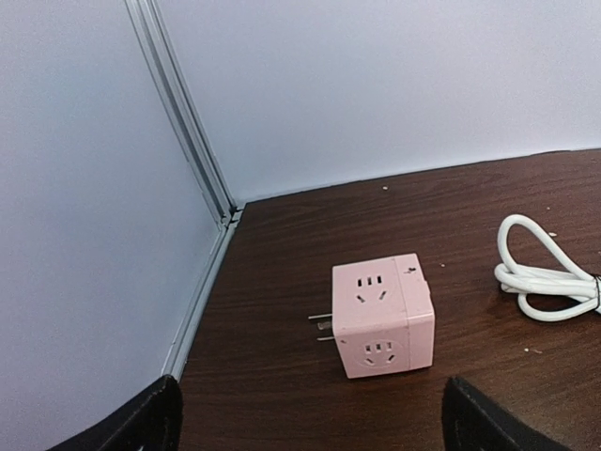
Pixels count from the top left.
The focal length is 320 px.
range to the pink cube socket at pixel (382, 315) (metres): 0.172
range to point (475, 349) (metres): 0.195
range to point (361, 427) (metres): 0.176
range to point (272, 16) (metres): 0.335
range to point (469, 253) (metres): 0.272
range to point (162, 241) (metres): 0.346
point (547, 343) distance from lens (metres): 0.176
